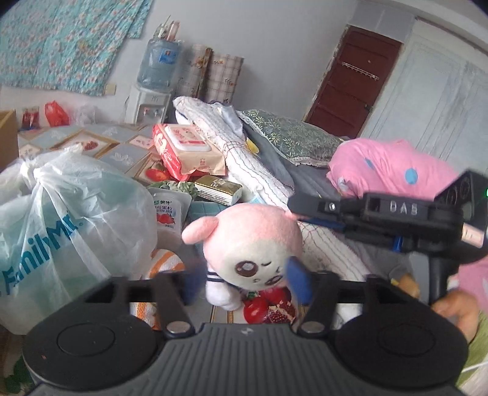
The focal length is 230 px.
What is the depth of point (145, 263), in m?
0.180
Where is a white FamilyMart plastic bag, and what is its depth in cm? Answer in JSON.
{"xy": [61, 225], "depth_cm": 12.8}
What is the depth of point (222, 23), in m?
1.280
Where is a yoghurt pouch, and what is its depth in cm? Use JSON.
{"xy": [168, 213], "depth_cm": 24.0}
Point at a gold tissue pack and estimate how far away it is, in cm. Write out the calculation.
Position in the image: (218, 189)
Edges: (194, 182), (240, 197)
Apparent size = sqrt((240 - 194)^2 + (197 - 182)^2) = 48 px
Actual size: about 7.5 cm
Distance = focal length * actual size / apparent size = 230 * 7.5 / 48 = 35.9 cm
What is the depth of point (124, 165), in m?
0.350
